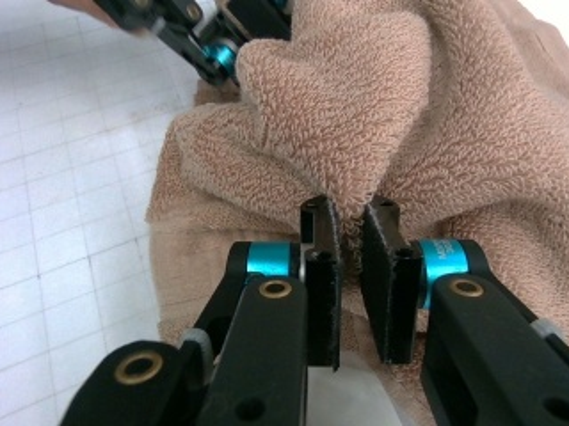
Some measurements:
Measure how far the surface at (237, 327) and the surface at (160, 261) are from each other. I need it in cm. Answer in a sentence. The surface at (237, 327) and the surface at (160, 261) sit about 11.6cm from each other.
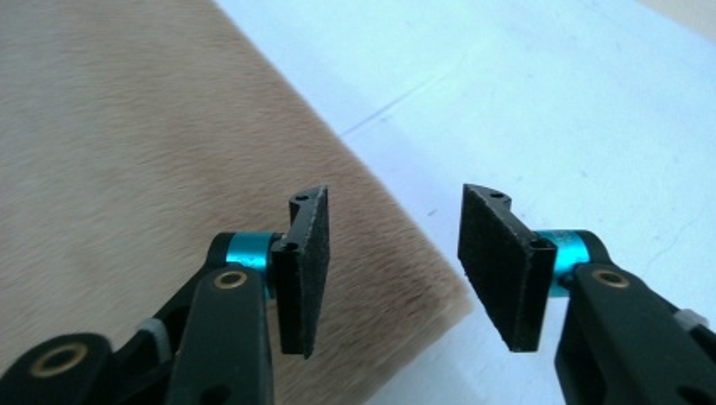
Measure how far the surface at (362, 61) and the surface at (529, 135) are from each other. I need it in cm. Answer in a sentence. The surface at (362, 61) and the surface at (529, 135) sit about 9.8cm from each other.
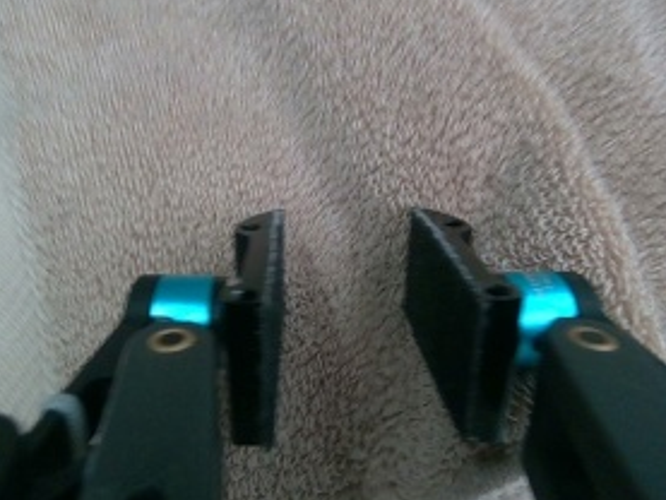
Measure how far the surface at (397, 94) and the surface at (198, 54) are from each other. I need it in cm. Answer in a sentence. The surface at (397, 94) and the surface at (198, 54) sit about 6.1cm from each other.
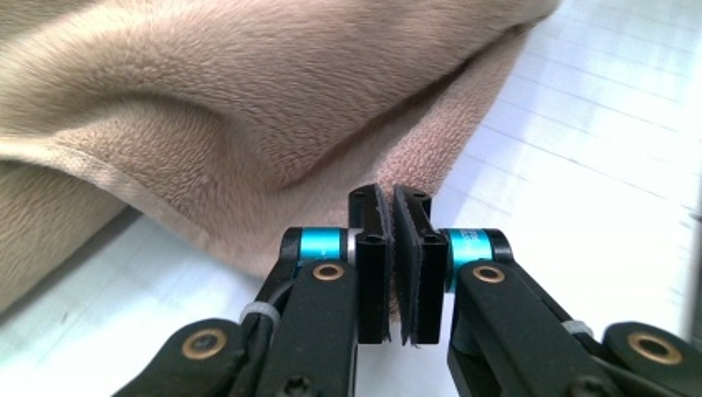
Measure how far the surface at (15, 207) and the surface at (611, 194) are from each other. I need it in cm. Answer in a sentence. The surface at (15, 207) and the surface at (611, 194) sit about 21.8cm from each other.
